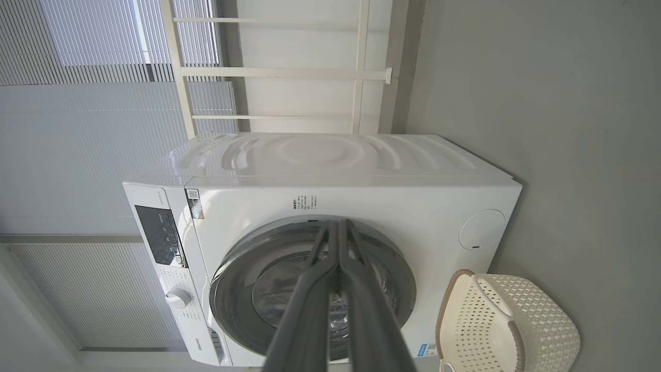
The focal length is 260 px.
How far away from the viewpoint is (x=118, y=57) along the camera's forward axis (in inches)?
43.18

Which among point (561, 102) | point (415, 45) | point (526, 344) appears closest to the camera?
point (526, 344)

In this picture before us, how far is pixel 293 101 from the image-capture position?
118.6cm

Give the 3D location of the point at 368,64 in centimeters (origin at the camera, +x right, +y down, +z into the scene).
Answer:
(18.9, -57.1, 118.3)

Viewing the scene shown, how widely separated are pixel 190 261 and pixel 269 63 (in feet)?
3.031

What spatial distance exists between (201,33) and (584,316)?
1432mm

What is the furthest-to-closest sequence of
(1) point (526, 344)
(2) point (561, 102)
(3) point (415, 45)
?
(3) point (415, 45)
(2) point (561, 102)
(1) point (526, 344)

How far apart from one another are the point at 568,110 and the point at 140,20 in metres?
1.494

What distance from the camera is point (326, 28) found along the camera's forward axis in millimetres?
1073

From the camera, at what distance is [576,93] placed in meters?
0.412

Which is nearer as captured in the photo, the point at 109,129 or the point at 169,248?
the point at 169,248

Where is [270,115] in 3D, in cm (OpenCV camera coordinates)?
(-27.3, -33.4, 119.4)

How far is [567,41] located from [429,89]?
22.20 inches

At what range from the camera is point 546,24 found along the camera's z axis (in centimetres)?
45.9

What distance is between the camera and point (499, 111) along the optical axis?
60.1 centimetres

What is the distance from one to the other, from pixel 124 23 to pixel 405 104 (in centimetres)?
128.5

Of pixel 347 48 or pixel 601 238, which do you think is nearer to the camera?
pixel 601 238

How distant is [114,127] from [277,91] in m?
0.823

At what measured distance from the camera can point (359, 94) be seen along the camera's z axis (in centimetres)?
115.6

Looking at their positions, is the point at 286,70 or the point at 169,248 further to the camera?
the point at 286,70

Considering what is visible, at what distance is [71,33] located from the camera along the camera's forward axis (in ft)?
3.414

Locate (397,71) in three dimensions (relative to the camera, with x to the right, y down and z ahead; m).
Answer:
(0.304, -0.509, 1.115)

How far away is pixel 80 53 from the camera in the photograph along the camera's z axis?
1.075m
